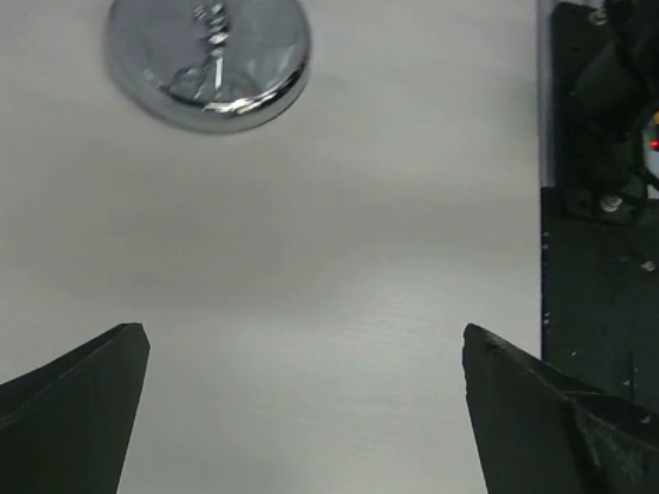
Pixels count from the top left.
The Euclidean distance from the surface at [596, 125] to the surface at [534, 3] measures 5.4 in.
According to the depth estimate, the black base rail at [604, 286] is 15.7 in from the camera.
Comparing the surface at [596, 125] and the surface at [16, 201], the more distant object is the surface at [596, 125].
